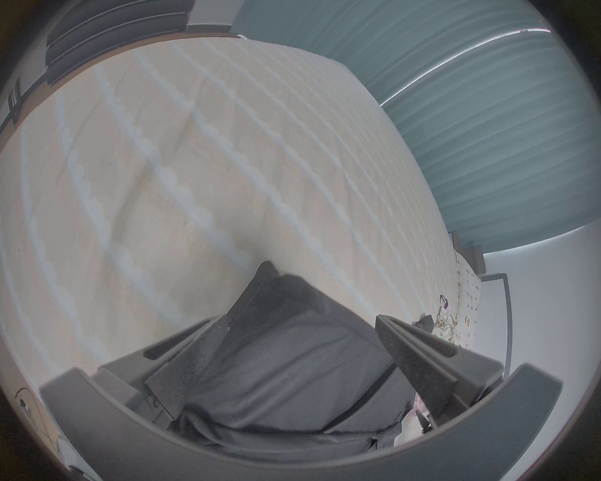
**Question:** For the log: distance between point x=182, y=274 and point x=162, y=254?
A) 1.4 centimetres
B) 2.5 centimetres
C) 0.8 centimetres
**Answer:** B)

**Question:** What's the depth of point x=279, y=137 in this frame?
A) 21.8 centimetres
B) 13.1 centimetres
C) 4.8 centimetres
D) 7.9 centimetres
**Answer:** A)

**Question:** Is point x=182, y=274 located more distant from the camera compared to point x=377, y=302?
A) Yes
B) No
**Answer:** B)

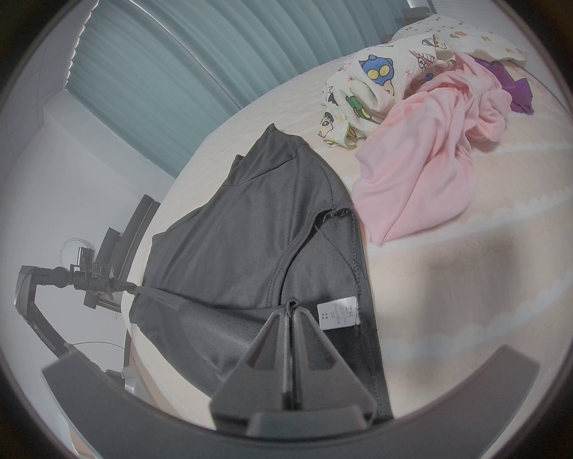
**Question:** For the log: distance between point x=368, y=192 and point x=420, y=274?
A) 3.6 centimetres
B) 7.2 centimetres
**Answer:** B)

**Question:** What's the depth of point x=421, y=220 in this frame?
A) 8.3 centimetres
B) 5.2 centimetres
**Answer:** A)

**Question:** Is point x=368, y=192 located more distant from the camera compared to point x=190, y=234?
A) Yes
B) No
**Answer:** B)

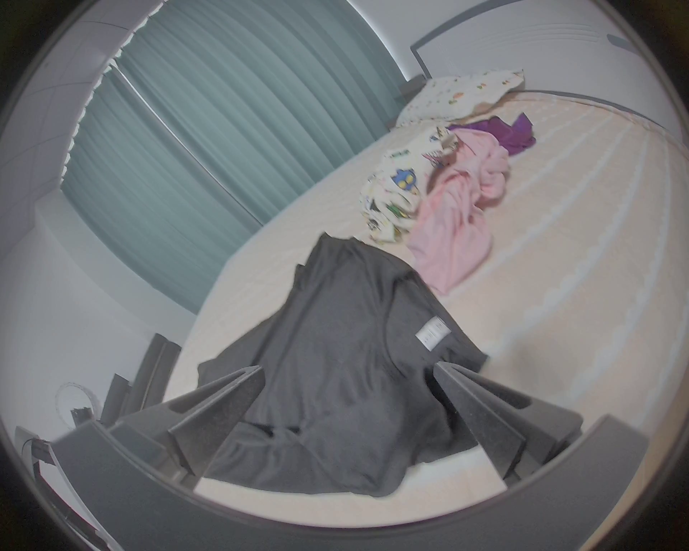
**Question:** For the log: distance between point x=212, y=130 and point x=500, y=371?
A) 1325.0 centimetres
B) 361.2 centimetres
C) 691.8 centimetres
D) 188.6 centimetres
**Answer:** D)

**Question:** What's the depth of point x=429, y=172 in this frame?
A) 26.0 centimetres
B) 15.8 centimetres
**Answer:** A)

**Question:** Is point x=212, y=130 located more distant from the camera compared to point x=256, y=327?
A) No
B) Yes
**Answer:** B)

